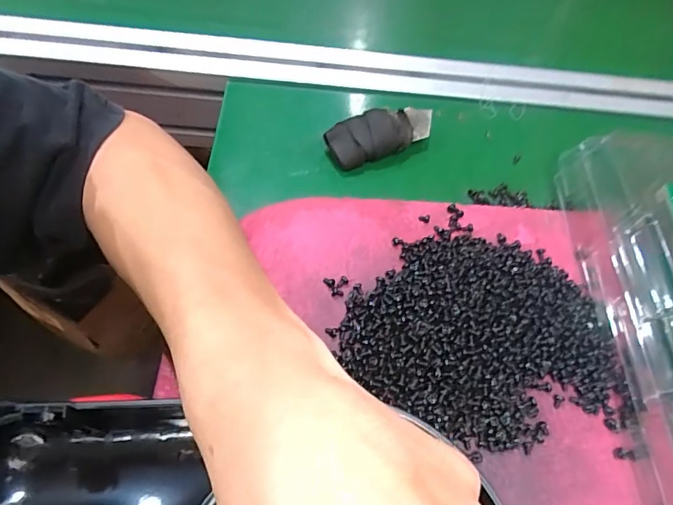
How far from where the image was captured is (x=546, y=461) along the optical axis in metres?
0.22

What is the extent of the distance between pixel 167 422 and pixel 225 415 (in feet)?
0.23

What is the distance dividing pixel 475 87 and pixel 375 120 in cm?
10.0

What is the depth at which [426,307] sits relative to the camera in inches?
9.16

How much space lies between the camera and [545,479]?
0.701 feet

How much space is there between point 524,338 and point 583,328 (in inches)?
1.39

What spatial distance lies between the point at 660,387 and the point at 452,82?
0.788 feet

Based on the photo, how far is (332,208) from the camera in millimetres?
269

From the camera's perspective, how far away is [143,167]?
0.23 metres

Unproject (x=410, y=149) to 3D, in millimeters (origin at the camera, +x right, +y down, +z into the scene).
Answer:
(49, -68, 302)

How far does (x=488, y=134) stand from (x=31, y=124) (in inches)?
10.75

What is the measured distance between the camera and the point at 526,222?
0.28 m

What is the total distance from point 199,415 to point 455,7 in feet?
3.17

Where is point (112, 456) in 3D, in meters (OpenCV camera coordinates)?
(-0.093, 0.084, 0.190)

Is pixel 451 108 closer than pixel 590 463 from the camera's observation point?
No

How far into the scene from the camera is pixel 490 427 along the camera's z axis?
21.8 cm

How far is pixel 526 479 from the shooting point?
21.3 cm

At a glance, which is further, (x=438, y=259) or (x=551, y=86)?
(x=551, y=86)

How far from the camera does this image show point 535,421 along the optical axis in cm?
22.4

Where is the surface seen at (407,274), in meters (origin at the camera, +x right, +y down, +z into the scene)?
(0.038, 0.012, 0.248)

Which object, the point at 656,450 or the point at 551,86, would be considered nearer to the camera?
the point at 656,450
